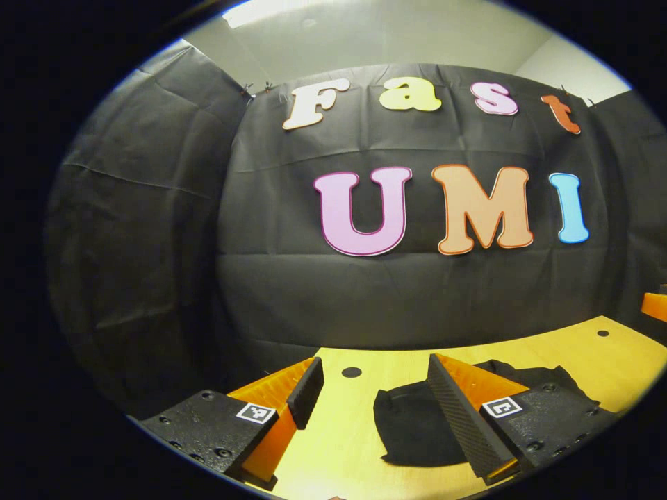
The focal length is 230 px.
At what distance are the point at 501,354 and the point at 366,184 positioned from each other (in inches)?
27.81

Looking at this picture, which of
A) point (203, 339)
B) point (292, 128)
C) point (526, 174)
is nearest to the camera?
point (526, 174)

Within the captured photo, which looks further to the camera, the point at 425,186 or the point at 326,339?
the point at 326,339

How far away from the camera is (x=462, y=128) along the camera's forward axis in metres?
0.525

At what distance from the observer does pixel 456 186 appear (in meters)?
0.529

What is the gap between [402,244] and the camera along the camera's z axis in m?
0.597

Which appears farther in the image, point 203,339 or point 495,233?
point 203,339

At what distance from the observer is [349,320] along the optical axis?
2.087 ft

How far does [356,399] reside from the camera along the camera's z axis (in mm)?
366

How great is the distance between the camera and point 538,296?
45.1 cm

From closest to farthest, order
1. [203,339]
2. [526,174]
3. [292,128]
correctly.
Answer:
[526,174] → [203,339] → [292,128]

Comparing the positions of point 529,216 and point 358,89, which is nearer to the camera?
point 529,216

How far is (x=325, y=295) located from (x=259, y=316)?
27.0 centimetres

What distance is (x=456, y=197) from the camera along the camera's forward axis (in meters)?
0.532

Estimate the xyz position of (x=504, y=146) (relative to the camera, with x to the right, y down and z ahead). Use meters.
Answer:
(0.530, -0.391, 0.471)

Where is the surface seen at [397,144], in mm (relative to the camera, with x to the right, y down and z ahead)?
(188, -379, 598)

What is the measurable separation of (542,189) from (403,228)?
1.645 ft

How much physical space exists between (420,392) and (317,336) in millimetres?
397

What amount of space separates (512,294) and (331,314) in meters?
0.566

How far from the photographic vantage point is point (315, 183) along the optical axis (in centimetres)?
68.4

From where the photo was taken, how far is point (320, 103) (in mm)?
696

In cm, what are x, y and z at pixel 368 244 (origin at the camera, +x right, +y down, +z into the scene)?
(10.1, -1.7, 62.9)

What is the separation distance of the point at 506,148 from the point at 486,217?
0.982 feet
